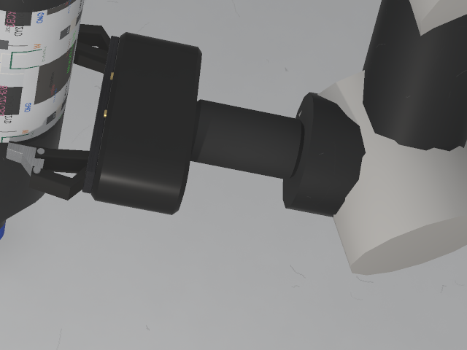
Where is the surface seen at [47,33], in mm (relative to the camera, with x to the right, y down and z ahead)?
(-108, -82, 698)

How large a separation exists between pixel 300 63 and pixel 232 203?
13.8 centimetres

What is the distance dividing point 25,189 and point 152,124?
4.21 inches

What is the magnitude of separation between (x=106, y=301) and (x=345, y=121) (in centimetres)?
24.9

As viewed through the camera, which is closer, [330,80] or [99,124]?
[99,124]

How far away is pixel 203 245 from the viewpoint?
0.935 m

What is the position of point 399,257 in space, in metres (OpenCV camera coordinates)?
(0.113, 0.056, 0.817)

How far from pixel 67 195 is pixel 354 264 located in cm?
19.6

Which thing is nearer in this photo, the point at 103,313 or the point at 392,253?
the point at 392,253

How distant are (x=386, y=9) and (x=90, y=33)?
0.208m

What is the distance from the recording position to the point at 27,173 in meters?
0.798

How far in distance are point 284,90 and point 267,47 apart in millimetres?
41

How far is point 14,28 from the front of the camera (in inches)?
26.95

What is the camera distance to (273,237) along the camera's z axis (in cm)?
94.2

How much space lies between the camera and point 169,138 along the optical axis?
30.11 inches

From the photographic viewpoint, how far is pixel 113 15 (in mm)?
1001

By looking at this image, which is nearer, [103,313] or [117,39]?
[117,39]

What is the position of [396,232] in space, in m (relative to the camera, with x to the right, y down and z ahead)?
(0.103, 0.037, 0.761)

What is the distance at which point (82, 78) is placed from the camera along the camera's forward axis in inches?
38.51

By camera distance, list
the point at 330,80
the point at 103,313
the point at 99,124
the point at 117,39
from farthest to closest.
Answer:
the point at 330,80
the point at 103,313
the point at 117,39
the point at 99,124

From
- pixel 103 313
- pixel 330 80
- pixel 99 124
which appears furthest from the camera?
pixel 330 80

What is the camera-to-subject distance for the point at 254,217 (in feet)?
3.105

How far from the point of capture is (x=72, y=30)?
2.360 ft
